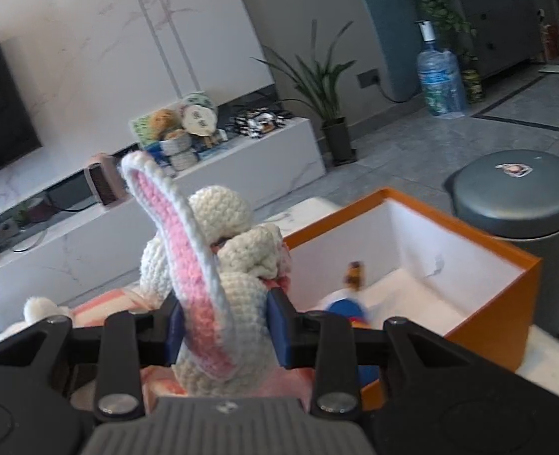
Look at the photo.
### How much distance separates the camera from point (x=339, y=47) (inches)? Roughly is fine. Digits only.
77

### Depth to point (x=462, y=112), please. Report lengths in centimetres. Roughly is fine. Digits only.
198

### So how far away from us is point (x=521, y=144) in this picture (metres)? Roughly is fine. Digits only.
1.45

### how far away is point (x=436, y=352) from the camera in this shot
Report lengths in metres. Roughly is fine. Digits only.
0.08

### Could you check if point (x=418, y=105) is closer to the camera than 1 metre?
no

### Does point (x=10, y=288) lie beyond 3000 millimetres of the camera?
no

